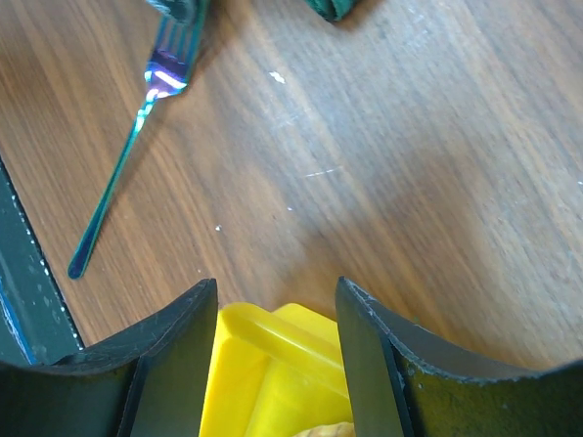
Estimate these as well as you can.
The fork at 174,54 lies roughly 15.0 centimeters from the fingertips.
